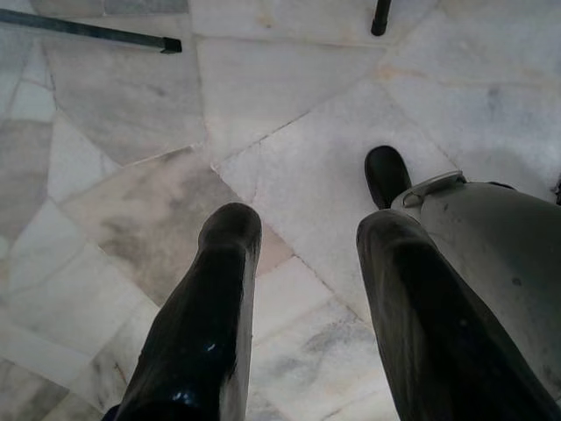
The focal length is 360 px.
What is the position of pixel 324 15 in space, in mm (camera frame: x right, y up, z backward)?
(66, 335, -603)

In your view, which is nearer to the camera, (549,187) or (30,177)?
(549,187)

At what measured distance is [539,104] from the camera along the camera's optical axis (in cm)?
58.5

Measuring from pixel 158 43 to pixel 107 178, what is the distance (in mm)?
287

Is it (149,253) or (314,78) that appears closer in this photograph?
(314,78)

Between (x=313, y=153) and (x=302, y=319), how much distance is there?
1.085 feet

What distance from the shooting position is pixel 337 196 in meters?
0.659

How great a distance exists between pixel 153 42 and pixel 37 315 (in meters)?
0.699

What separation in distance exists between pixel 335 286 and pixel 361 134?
0.291m

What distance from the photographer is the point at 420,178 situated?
635 mm

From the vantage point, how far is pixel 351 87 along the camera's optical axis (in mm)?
620

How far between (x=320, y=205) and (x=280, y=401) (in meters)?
0.437

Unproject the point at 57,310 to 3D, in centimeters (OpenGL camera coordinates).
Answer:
(-54.0, -23.4, -83.3)

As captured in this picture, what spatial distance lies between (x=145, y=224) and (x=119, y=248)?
0.287ft

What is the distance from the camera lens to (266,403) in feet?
2.527

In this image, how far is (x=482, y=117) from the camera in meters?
0.601

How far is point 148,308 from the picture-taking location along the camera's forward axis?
77.3 cm

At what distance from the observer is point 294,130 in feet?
2.125

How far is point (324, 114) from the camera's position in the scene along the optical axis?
63.5 cm

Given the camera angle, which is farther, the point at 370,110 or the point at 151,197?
the point at 151,197

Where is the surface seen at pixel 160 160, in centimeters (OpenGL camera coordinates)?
(-24.6, 10.0, -69.7)
